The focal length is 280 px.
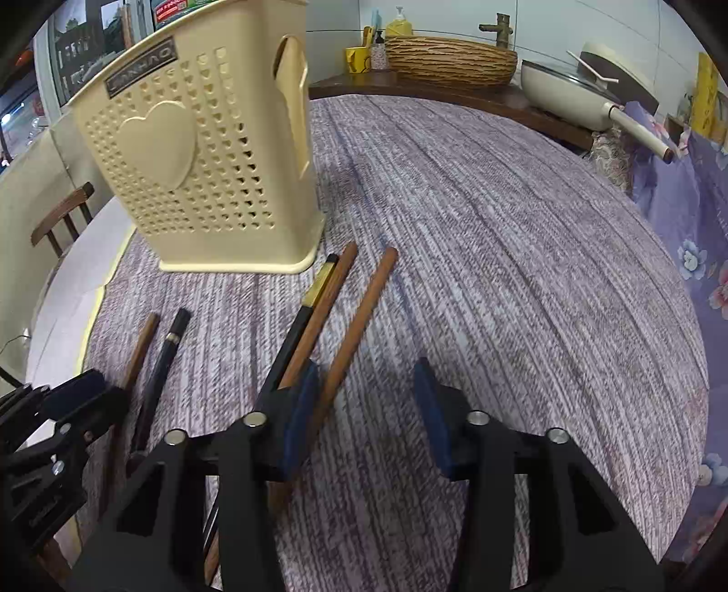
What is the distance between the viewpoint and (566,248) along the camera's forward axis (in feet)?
0.582

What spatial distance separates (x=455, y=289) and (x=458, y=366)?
0.048 meters

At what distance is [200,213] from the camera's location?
0.135 metres

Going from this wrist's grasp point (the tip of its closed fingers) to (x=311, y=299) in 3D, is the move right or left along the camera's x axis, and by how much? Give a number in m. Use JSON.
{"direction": "left", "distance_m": 0.030}

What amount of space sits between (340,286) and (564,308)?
141 mm

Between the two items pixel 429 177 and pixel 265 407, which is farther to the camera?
pixel 429 177

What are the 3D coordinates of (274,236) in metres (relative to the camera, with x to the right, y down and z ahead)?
(-0.050, -0.032, 0.148)

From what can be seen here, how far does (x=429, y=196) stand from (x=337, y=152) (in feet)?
0.416

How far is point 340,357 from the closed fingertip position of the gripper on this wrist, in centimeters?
1.5

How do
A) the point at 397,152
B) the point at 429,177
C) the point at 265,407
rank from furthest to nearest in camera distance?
the point at 397,152, the point at 429,177, the point at 265,407

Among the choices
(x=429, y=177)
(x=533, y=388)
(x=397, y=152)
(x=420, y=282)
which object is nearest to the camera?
(x=533, y=388)

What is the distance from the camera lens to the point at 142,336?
0.138 meters

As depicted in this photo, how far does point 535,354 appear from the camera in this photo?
0.128 metres

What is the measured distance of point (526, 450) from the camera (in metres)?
0.063

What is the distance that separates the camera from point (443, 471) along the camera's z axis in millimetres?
65

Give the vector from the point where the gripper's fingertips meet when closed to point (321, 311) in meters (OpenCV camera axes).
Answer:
(-0.024, -0.028, 0.017)

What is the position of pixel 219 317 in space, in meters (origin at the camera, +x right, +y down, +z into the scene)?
(-0.086, 0.014, 0.151)

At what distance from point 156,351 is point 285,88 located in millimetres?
165

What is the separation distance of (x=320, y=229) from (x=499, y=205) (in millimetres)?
149

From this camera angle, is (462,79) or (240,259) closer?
(240,259)

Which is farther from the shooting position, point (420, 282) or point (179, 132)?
point (420, 282)

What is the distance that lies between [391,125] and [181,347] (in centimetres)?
35.7

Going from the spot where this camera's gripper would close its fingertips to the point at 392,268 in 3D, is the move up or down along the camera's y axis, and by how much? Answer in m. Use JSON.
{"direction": "up", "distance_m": 0.052}

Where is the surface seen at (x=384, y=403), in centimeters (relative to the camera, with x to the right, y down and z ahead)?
(0.9, 4.9, 11.9)

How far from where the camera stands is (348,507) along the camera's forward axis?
0.297 ft

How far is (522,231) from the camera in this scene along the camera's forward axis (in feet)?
0.620

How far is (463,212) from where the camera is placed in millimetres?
201
